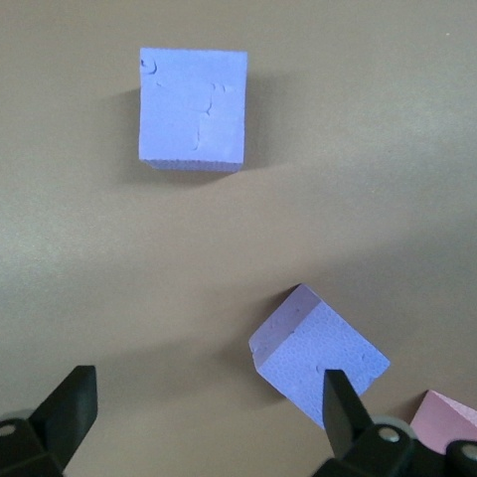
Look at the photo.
Is the purple block at pixel (305,340) positioned less than 10 centimetres from the arm's fingertips? Write 1 for yes and 0 for no.
1
